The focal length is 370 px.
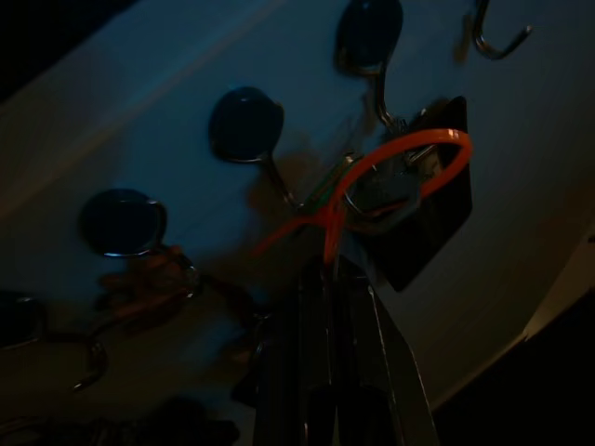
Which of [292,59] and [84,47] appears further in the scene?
[292,59]

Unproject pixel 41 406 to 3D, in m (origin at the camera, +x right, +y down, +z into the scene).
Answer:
(-0.086, 0.061, 0.125)

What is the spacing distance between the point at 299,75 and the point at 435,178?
46mm

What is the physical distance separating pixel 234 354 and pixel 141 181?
103 mm

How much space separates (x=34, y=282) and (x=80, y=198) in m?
0.028

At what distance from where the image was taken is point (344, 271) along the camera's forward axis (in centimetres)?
9.1

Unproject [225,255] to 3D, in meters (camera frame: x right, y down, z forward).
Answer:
(-0.024, 0.010, 0.125)

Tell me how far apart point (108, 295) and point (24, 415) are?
0.057 m

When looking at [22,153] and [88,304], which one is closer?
[22,153]

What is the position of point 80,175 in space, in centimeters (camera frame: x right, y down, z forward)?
(-5.0, -1.2, 8.6)

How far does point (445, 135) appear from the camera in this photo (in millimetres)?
86

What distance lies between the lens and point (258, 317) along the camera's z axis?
0.499 ft

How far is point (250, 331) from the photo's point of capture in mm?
160

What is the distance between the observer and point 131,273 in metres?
0.109

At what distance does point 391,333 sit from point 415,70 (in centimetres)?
8.8

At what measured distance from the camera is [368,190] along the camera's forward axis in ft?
0.336

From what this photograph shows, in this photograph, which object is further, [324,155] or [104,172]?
[324,155]

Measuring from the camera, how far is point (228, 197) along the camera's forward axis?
0.363 feet

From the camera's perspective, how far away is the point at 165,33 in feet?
0.256

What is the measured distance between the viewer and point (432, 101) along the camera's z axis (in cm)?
13.5

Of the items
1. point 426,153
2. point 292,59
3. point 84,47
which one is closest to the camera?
point 84,47

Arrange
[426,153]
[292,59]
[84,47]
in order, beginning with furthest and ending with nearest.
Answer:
[426,153], [292,59], [84,47]

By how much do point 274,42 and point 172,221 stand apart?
2.19 inches
